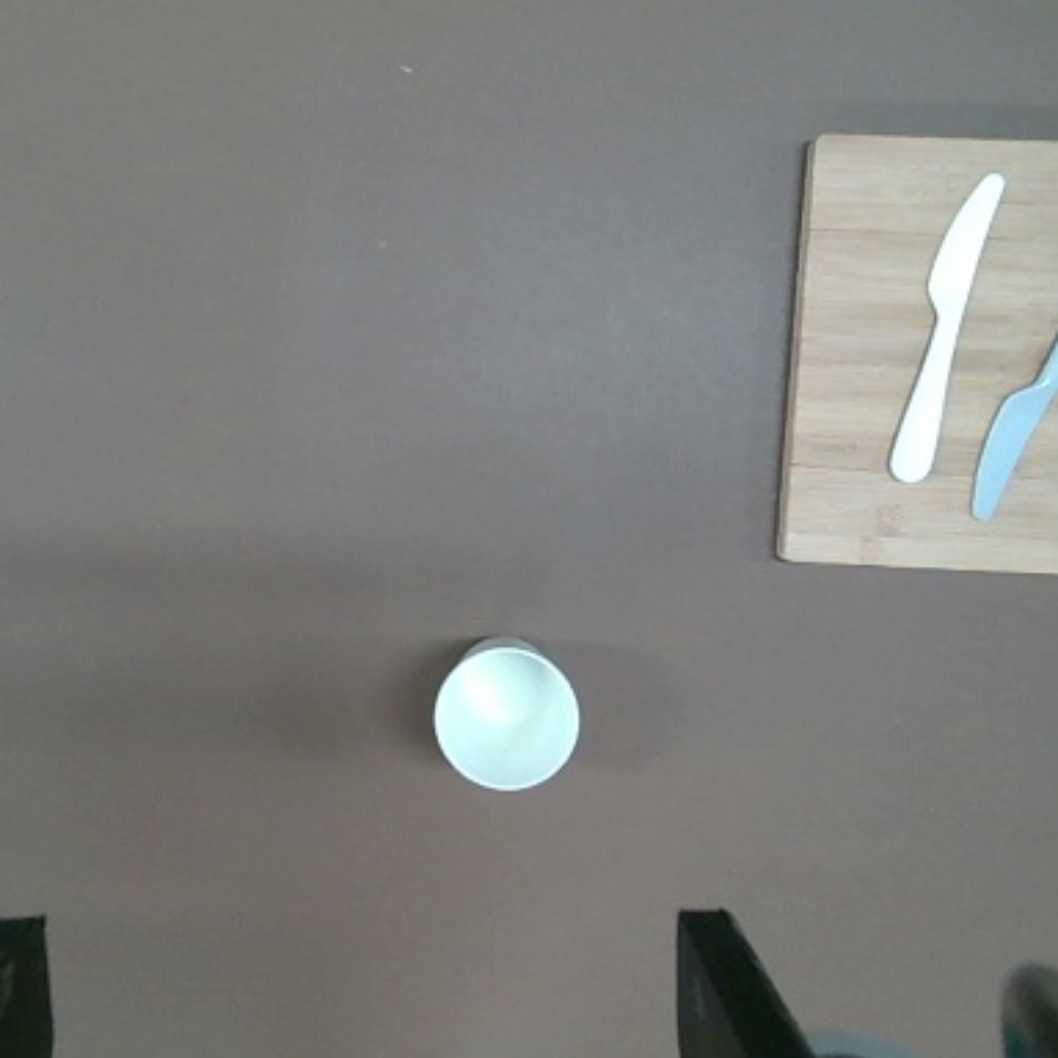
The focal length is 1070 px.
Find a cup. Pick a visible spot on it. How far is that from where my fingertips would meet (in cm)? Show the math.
Where the fingertips would meet: at (363, 929), depth ≈ 16.4 cm
Cup: at (511, 709), depth ≈ 56.5 cm
Ahead = object depth - fingertip depth = 56.5 - 16.4 = 40.1 cm
Right of the fingertips ≈ 5.2 cm
Down from the fingertips ≈ 2.9 cm
Distance = sqrt(ahead^2 + right^2 + down^2) = sqrt(40.1^2 + 5.2^2 + 2.9^2) = 40.5 cm
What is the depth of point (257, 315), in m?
0.622
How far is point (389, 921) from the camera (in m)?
0.658
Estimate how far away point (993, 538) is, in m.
0.606
